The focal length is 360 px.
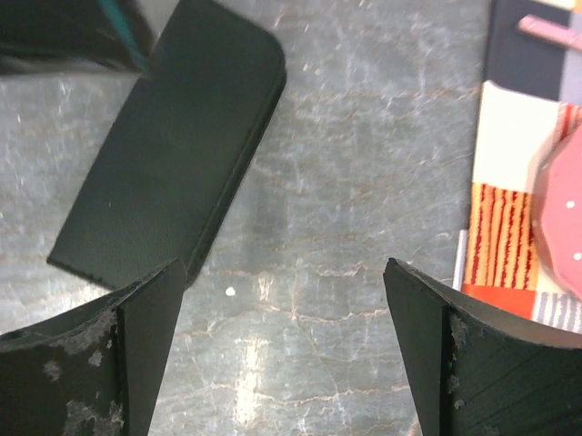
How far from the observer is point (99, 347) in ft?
0.274

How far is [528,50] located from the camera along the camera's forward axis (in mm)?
333

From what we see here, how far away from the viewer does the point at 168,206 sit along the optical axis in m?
0.249

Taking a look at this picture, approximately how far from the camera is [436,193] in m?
0.320

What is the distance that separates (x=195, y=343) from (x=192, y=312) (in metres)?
0.026

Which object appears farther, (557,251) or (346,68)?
(557,251)

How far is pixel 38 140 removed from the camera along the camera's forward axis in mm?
257

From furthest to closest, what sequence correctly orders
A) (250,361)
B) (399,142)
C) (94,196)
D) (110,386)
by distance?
1. (399,142)
2. (250,361)
3. (94,196)
4. (110,386)

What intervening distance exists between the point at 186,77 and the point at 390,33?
18.2 centimetres

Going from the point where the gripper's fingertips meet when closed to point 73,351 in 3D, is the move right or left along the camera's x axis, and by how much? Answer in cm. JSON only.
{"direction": "left", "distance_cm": 4.3}

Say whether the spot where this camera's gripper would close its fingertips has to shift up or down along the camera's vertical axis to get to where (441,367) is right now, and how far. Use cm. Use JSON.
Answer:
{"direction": "down", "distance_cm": 2.0}

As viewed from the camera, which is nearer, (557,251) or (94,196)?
(94,196)

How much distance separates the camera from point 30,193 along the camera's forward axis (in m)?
0.257

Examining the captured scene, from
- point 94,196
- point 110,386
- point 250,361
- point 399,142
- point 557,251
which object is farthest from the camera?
point 557,251

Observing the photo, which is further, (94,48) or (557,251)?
(557,251)

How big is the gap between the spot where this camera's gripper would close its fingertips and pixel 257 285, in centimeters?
14.7

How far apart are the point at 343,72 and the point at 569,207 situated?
25.3 cm

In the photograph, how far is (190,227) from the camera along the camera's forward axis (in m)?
0.251

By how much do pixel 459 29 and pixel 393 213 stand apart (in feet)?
0.596

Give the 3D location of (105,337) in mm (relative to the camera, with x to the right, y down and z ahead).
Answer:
(-45, 29, 86)

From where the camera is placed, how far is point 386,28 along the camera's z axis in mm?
309

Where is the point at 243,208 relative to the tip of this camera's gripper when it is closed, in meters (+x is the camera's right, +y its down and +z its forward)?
(-0.035, -0.029, 0.138)

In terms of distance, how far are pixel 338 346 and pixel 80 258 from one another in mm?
212

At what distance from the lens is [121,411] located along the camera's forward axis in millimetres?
95

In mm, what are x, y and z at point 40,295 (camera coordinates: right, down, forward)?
(-183, 57, 259)

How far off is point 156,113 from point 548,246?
34.8cm

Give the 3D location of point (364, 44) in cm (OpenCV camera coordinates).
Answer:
(6.5, -15.0, 30.5)
